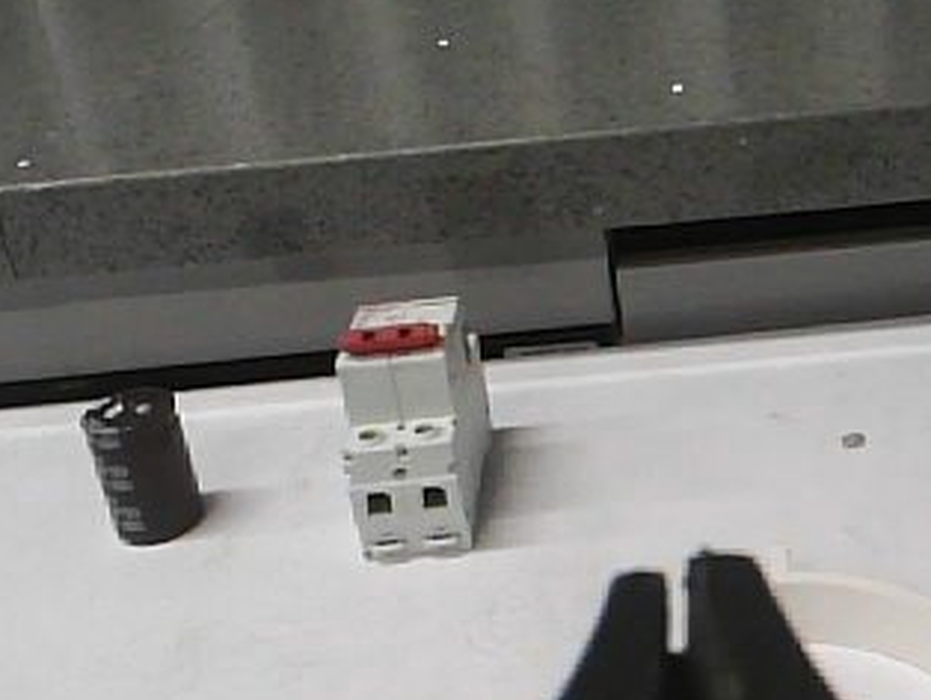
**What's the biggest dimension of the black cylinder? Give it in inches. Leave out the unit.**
2.1

